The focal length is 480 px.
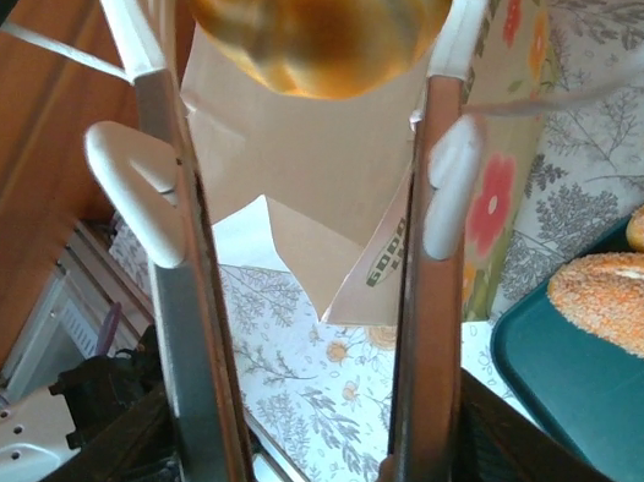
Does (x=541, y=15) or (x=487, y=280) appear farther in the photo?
(x=487, y=280)

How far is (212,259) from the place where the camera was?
0.270ft

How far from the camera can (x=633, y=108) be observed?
35.2cm

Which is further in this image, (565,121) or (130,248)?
(130,248)

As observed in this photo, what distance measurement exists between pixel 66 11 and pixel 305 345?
0.438 metres

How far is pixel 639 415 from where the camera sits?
1.055 ft

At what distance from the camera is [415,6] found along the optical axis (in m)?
0.106

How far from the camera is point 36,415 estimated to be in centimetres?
36.5

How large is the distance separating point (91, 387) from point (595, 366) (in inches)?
15.41

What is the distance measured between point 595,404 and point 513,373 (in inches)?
2.17

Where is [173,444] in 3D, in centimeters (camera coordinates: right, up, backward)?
(-2.4, -3.3, -7.7)

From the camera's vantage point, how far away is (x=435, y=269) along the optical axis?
80mm

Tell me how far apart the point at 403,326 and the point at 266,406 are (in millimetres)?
429

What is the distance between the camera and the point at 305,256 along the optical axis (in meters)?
0.176

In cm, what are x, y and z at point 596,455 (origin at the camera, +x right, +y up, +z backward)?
(18.8, -14.7, -33.1)

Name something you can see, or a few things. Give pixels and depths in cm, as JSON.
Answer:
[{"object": "round roll", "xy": [311, 9], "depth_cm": 10.4}]

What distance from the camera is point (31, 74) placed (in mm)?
507

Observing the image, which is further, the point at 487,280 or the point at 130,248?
the point at 130,248
